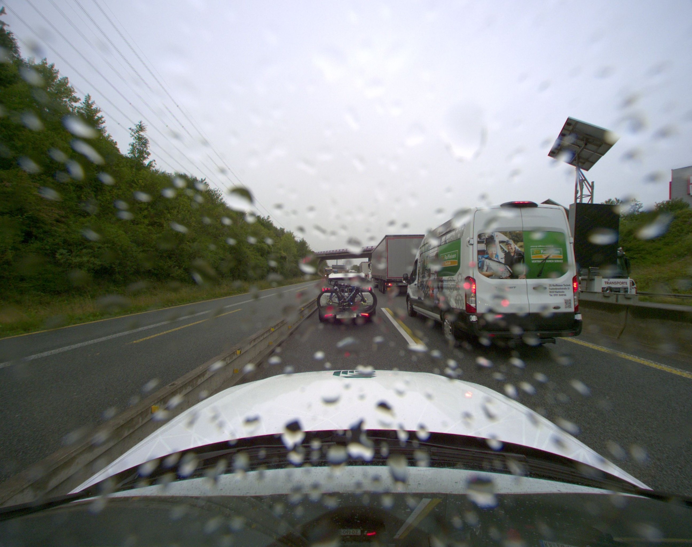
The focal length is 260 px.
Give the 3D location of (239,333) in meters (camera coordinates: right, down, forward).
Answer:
(-2.88, 1.57, 6.68)

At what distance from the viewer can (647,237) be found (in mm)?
30337

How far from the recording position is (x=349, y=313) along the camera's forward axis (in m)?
6.97

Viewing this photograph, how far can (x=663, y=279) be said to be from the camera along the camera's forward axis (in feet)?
79.0

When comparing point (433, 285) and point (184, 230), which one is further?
point (184, 230)

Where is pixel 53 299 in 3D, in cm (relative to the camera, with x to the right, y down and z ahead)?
(-1227, 112, 1069)

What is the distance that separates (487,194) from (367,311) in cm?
397

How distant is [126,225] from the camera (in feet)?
59.2

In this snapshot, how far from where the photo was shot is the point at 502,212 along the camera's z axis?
452cm

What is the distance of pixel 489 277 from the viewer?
4.45 meters

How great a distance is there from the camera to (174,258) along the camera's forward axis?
18.4 metres

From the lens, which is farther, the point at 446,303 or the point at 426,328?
the point at 426,328

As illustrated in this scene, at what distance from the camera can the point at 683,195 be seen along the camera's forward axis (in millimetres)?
56225

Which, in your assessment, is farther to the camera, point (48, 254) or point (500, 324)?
point (48, 254)

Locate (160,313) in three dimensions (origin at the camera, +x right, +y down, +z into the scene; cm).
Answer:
(-752, 164, 1021)

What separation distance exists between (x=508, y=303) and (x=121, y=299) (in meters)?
14.8

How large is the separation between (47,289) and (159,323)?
280 inches

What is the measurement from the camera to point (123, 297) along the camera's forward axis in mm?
13695

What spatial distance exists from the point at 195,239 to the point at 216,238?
7638 millimetres

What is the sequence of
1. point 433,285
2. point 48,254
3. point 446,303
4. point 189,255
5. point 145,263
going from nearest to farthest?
point 446,303, point 433,285, point 48,254, point 145,263, point 189,255

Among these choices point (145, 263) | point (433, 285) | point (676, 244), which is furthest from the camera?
point (676, 244)

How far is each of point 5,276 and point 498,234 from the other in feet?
55.5

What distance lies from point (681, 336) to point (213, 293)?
20.8 m
